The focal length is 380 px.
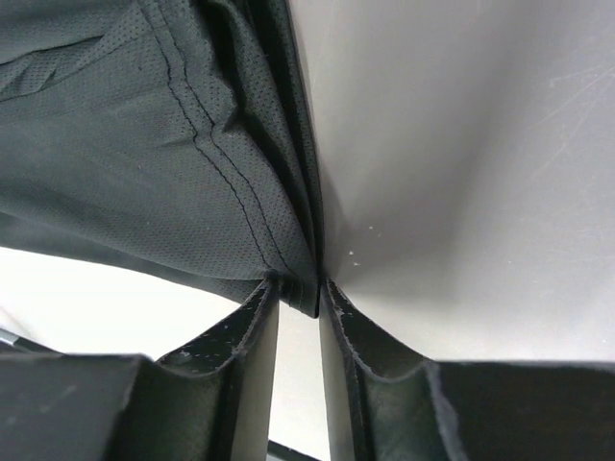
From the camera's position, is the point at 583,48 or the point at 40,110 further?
the point at 40,110

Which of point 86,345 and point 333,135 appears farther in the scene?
point 86,345

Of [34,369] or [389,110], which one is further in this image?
[389,110]

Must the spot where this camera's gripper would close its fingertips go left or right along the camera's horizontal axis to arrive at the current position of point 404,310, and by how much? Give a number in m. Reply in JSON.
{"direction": "right", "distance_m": 0.041}

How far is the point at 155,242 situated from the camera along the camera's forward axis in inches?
5.79

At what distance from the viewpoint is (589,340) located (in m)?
0.12

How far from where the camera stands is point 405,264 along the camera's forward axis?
0.421ft

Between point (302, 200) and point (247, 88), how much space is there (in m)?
0.04

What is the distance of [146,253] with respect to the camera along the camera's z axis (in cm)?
15.3

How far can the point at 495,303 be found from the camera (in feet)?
0.41

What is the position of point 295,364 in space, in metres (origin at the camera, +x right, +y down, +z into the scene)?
(-0.007, 0.072, 0.208)

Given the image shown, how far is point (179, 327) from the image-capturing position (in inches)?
9.32

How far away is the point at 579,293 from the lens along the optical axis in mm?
109

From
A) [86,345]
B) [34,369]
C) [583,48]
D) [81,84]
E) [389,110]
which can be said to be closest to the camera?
[34,369]

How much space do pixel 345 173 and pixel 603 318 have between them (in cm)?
8.9

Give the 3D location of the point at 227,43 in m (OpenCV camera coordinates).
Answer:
(-0.021, -0.049, 0.096)

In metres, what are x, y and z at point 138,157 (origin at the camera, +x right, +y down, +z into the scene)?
(-0.058, -0.027, 0.130)

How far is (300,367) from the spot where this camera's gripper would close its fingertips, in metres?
0.08

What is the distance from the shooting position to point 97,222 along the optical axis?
15.4cm

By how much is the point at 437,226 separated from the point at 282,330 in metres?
0.10

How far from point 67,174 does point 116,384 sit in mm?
146

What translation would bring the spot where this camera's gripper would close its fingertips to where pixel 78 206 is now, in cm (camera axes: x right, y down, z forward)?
(-9.2, -3.1, 0.7)

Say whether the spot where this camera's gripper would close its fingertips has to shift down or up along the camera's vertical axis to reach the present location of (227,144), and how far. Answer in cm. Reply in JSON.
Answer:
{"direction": "up", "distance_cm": 4.7}

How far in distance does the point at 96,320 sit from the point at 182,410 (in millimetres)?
289

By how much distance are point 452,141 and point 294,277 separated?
7.4cm

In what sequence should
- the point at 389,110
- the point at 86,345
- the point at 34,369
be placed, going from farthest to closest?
the point at 86,345 > the point at 389,110 > the point at 34,369

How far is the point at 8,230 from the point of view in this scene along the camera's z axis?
21.2 cm
